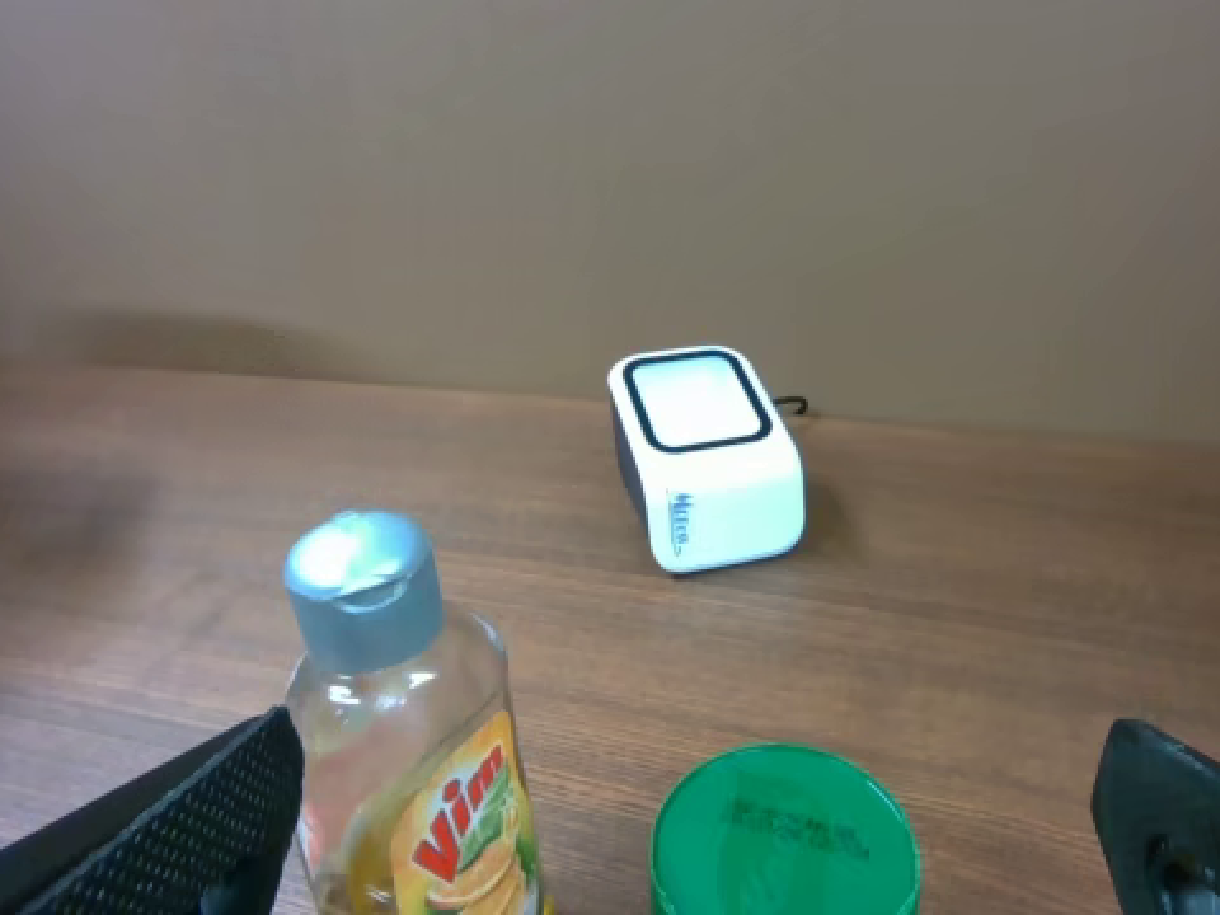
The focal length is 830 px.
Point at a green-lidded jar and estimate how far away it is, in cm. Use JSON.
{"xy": [784, 840], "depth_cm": 20.2}
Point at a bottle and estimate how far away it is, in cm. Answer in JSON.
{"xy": [415, 837], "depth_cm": 19.2}
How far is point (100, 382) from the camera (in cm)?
76.5
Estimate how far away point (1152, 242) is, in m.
0.53
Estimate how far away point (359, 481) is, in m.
0.57
